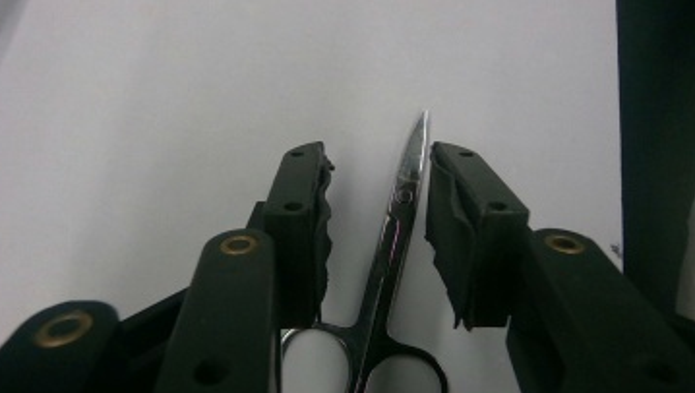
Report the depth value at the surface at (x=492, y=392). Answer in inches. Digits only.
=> 3.9
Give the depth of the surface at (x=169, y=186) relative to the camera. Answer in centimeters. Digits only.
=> 11.2
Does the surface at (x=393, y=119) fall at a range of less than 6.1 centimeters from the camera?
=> Nope.
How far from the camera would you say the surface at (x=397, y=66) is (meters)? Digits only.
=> 0.122
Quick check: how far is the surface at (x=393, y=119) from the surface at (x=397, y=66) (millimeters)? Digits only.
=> 17
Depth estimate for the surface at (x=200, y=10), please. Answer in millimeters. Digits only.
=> 127
